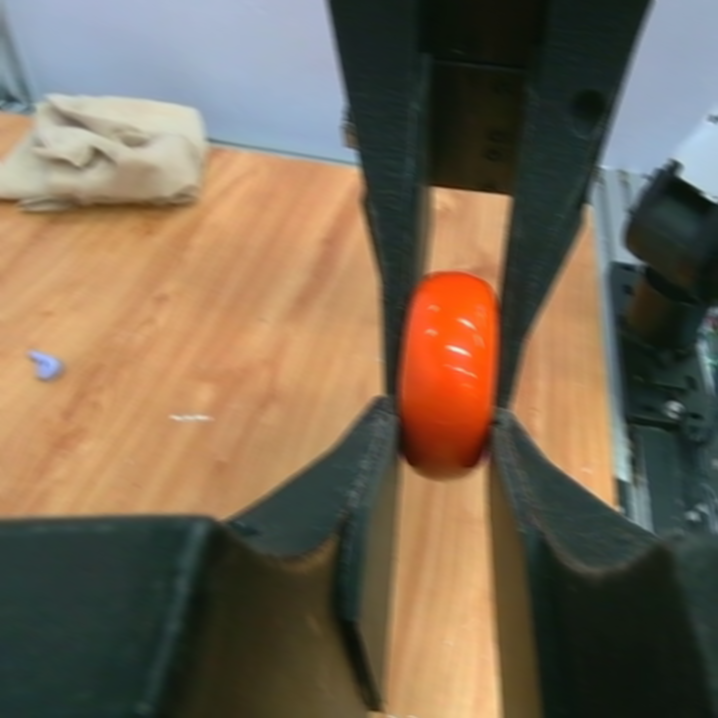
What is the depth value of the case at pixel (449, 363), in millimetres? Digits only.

127

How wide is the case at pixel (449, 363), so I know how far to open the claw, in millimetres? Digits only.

20

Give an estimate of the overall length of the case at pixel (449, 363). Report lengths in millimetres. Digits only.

46

